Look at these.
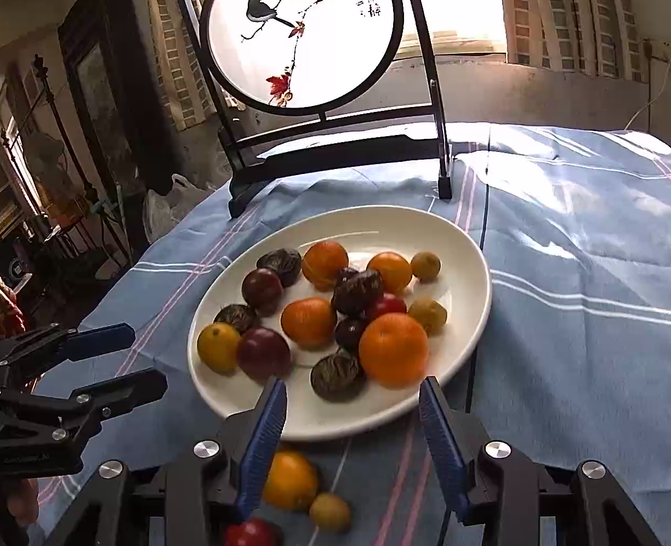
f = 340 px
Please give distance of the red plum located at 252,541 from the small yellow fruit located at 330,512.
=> Around 4.7 centimeters, point to point.
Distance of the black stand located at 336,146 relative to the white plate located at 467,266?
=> 32.4 centimeters
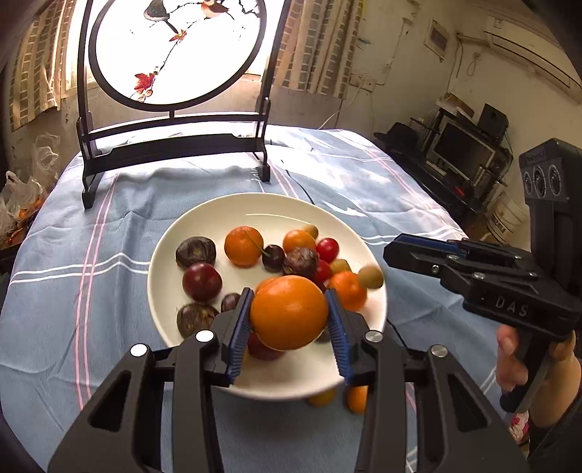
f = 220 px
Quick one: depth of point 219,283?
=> Maybe 20.1 centimeters.
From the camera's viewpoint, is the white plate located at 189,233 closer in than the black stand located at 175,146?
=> yep
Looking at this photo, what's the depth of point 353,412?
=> Point 353,412 sits about 16.0 centimeters away.
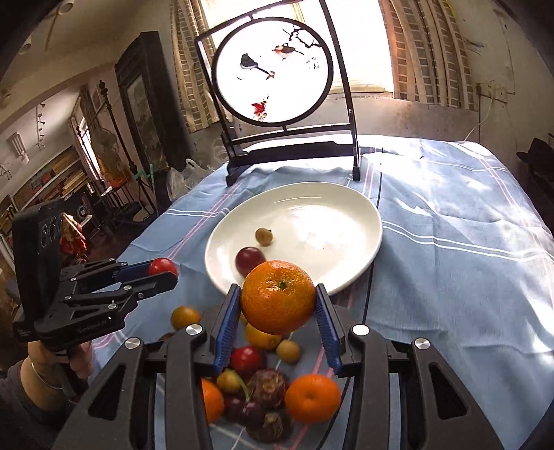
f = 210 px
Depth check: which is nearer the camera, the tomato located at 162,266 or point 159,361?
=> That would be point 159,361.
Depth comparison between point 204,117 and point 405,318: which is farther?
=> Point 204,117.
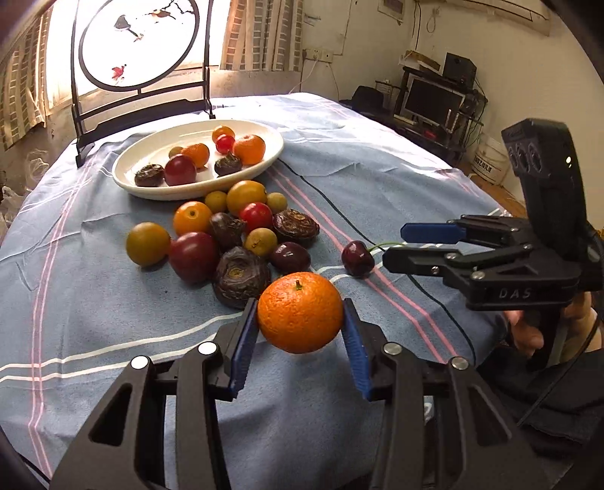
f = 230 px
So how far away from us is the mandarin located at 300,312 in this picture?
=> The depth is 10.0 centimeters.
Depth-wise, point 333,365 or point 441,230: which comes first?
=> point 333,365
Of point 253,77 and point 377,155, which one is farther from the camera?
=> Point 253,77.
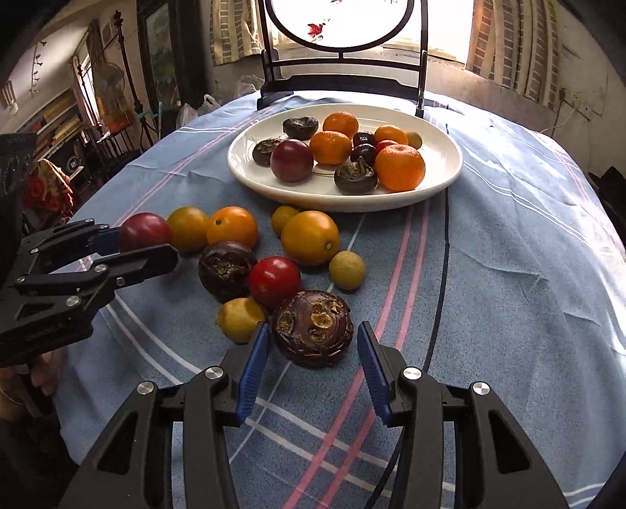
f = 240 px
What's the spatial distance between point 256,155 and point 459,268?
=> It's about 22.9 centimeters.
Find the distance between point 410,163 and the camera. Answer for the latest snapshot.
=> It's about 17.5 centimeters away.
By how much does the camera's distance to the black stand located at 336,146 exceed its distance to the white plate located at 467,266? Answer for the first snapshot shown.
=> Close to 24.1 centimeters.
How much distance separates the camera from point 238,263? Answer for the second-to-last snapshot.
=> Somewhere near 16.1 centimeters.
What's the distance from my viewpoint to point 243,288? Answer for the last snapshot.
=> 13.7 centimeters or so.
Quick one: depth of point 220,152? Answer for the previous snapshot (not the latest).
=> I'd say 31.9 centimeters.
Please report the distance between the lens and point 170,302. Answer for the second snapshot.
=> 18.7 centimeters from the camera.
